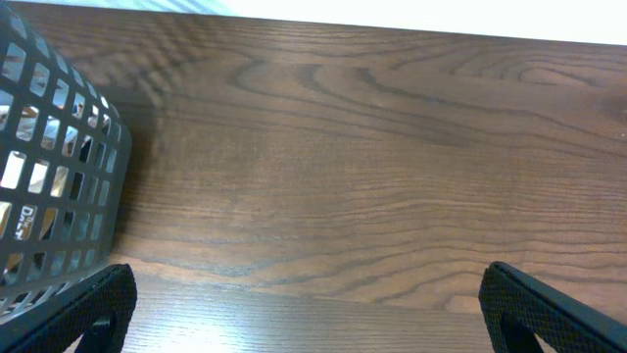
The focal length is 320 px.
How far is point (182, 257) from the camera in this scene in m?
0.370

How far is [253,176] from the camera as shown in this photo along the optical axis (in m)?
0.390

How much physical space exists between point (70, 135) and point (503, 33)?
518 millimetres

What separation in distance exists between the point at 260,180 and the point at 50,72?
0.721 ft

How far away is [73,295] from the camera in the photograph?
70 millimetres

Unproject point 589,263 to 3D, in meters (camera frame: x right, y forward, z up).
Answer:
(0.318, 0.360, -0.101)

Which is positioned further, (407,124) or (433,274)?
(407,124)

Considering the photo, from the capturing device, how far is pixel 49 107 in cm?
25.4

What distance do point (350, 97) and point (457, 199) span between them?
0.182 meters

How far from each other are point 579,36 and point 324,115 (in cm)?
34.9

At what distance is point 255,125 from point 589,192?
1.358ft

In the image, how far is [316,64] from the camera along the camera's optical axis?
0.421m

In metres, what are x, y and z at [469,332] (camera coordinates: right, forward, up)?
(0.175, 0.346, -0.173)

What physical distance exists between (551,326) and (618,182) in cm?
44.8

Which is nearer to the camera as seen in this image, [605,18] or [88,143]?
[88,143]

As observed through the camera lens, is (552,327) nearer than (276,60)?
Yes

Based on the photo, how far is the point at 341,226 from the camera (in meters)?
0.375

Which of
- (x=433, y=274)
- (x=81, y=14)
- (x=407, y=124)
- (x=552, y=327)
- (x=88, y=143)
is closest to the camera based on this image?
(x=552, y=327)

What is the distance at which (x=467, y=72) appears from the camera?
41.4cm

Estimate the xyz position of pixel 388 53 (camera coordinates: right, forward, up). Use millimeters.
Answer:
(104, 423, 162)

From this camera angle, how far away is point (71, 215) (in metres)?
0.295

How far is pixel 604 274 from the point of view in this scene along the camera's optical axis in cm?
35.7

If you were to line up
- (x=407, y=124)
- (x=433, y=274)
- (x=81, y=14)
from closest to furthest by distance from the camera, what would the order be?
(x=433, y=274) < (x=407, y=124) < (x=81, y=14)
